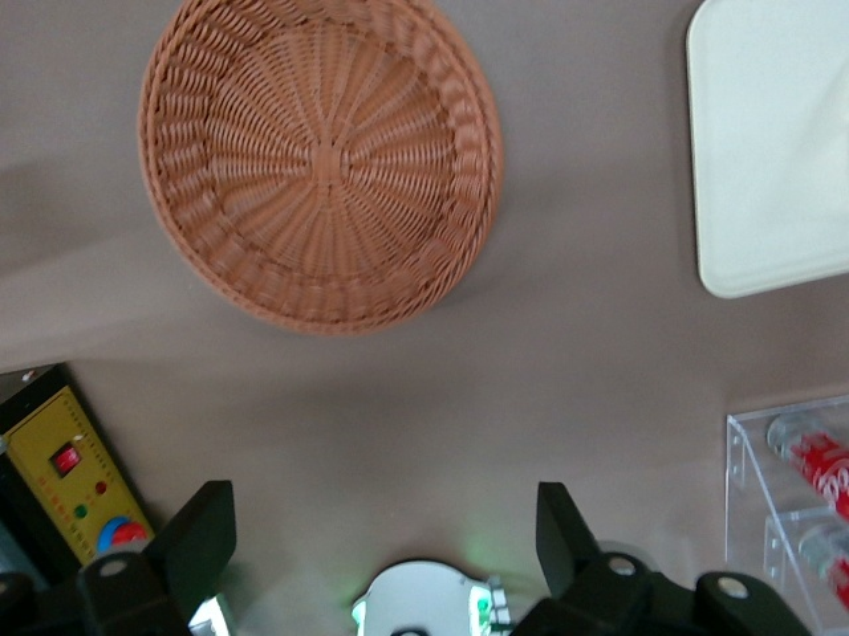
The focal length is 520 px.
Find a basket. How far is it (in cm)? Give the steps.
Pixel: (321, 162)
Opposite edges: (142, 167), (500, 167)
Apparent size = 500 - 142 = 358 px
Real size ≈ 28.9 cm
Distance from the camera = focal length * real size / apparent size = 520 * 28.9 / 358 = 42.0 cm
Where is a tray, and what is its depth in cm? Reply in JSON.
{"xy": [776, 145], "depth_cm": 44.8}
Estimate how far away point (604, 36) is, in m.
0.417
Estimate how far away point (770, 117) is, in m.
0.439
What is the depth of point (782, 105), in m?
0.435
